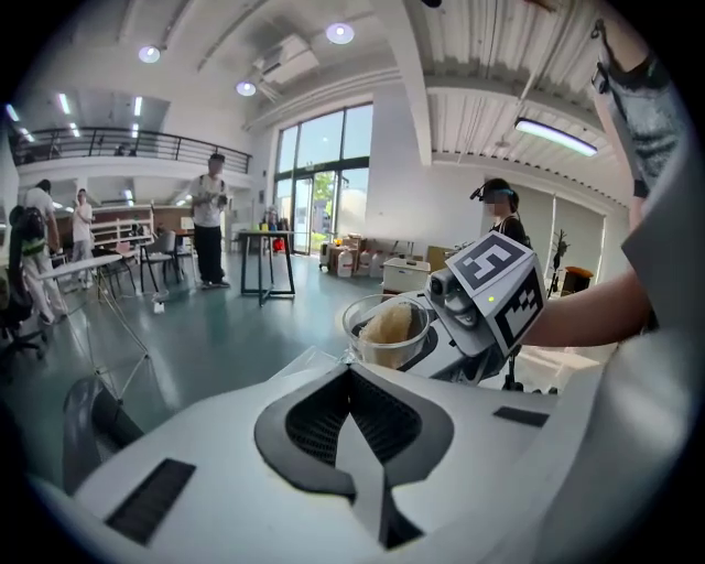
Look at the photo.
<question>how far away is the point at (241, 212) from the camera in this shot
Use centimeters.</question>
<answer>513.8 cm</answer>
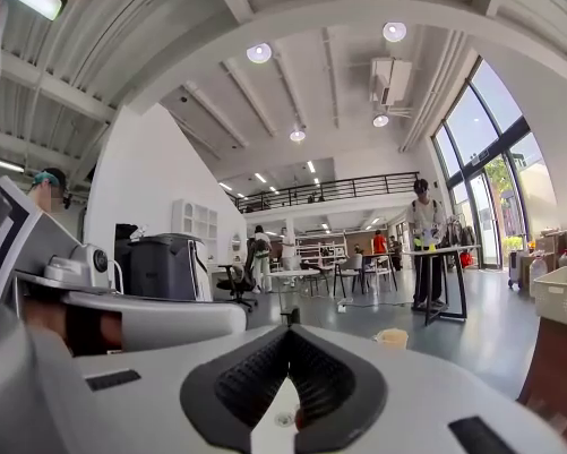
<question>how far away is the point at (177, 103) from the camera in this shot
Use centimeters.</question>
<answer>468.6 cm</answer>
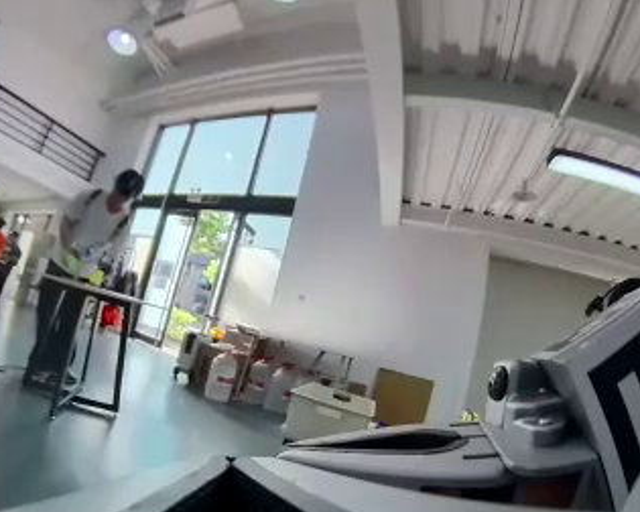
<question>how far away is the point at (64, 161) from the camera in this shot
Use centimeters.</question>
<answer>461.4 cm</answer>
